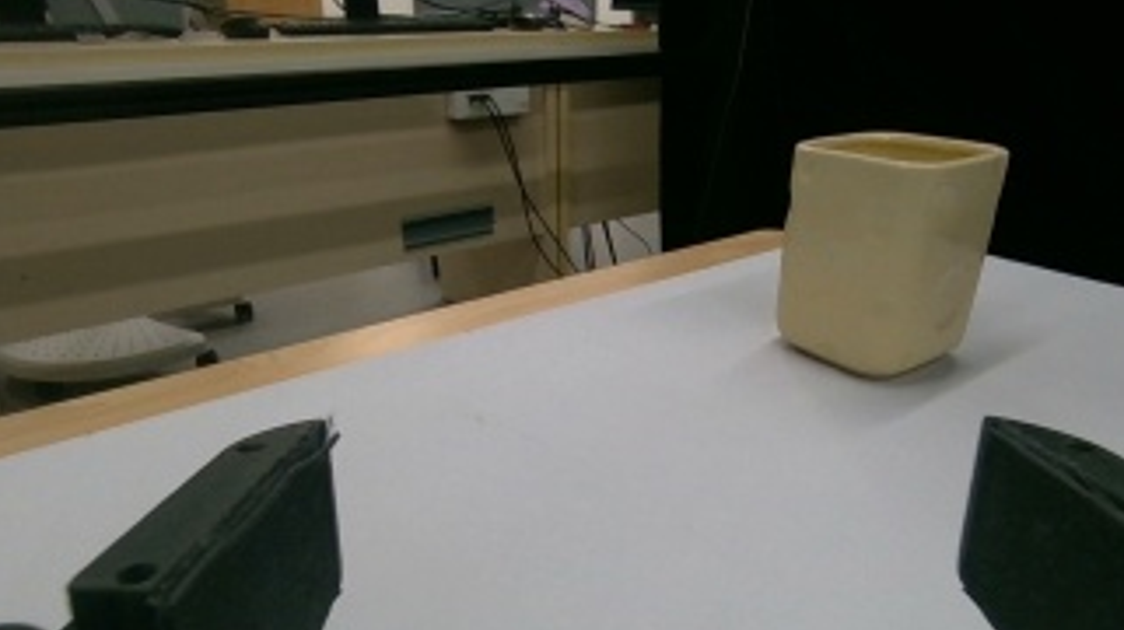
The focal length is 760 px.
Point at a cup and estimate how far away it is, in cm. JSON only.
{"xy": [894, 194], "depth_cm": 34.4}
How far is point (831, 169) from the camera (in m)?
0.364
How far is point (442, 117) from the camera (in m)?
1.449
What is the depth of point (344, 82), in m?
1.024
